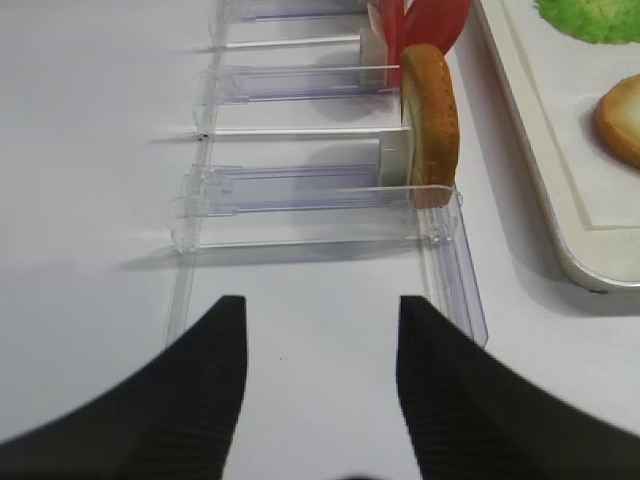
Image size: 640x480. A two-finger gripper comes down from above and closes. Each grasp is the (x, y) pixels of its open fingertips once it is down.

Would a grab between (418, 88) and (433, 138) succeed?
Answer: No

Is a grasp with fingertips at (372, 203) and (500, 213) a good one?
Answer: No

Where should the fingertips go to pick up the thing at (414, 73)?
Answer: [[391, 120], [462, 110]]

